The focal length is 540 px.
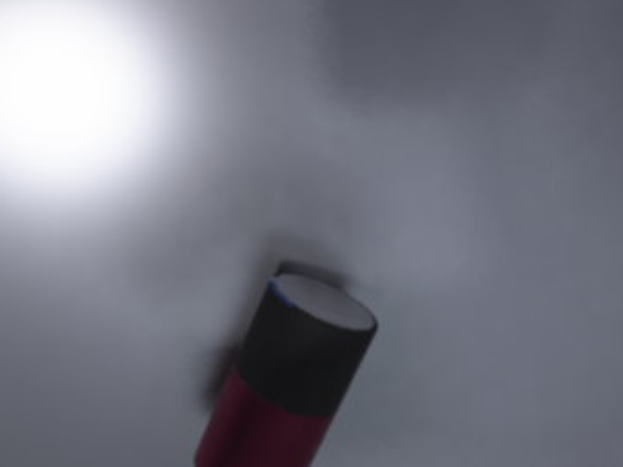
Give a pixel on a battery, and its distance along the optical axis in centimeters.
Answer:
[283, 395], 14.0 centimeters

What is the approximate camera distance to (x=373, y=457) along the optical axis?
0.191 metres

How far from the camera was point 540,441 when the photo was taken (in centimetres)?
20.0

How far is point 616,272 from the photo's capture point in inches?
7.21

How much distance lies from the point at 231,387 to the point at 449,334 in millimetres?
75

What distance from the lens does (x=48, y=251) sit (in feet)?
0.494

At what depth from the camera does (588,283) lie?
183 millimetres

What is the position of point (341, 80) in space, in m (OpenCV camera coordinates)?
(0.008, -0.043, 0.149)

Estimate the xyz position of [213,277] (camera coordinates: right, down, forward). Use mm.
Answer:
(-30, 13, 161)

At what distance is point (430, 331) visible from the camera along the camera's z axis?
0.179 m

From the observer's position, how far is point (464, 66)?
0.504 ft

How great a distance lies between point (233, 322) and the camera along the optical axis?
16.6 cm
